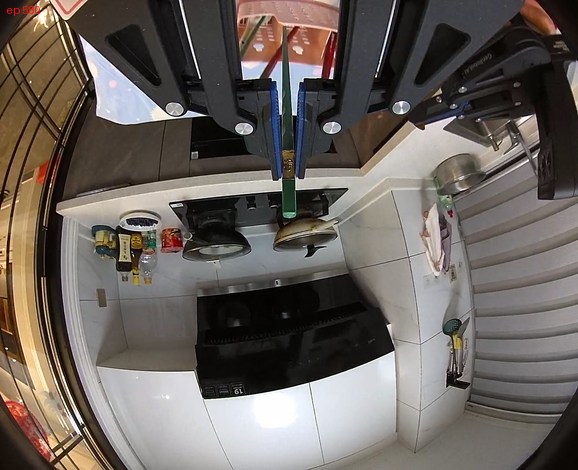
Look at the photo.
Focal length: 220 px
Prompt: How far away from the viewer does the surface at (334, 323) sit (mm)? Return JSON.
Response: {"answer_mm": 962}

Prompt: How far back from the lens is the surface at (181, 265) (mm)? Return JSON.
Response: {"answer_mm": 1188}

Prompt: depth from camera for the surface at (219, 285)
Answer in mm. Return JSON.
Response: {"answer_mm": 1209}

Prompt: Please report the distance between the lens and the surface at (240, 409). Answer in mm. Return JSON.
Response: {"answer_mm": 696}

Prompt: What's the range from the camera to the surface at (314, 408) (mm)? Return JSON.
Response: {"answer_mm": 759}

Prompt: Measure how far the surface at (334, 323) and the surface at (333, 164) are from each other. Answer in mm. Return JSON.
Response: {"answer_mm": 708}

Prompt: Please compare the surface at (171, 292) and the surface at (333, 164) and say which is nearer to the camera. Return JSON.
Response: {"answer": "surface at (333, 164)"}

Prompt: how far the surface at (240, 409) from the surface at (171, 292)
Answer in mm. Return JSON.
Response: {"answer_mm": 755}

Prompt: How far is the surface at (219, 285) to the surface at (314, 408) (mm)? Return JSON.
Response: {"answer_mm": 835}

